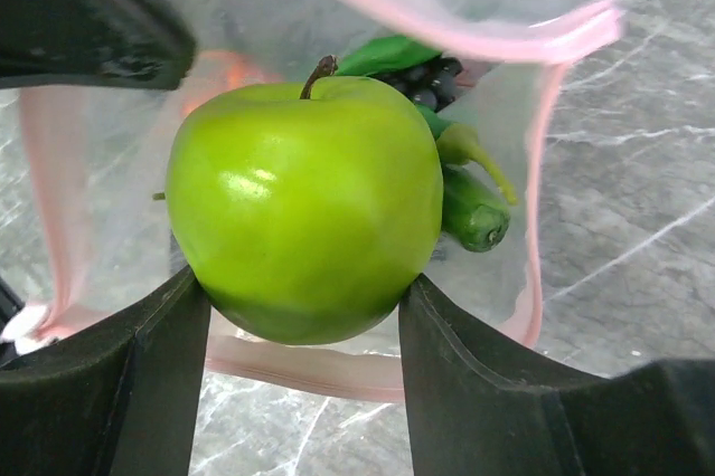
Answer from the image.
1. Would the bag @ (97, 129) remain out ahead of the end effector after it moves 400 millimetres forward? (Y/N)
N
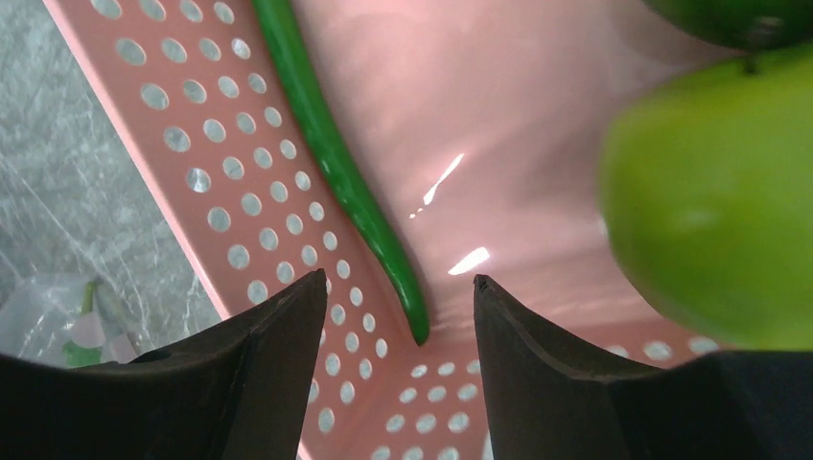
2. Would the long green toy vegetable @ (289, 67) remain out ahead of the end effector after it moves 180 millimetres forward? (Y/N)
N
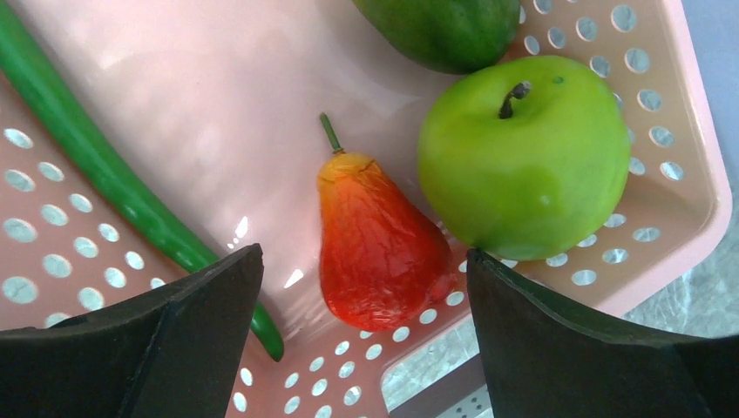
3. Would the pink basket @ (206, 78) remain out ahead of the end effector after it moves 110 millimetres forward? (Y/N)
N
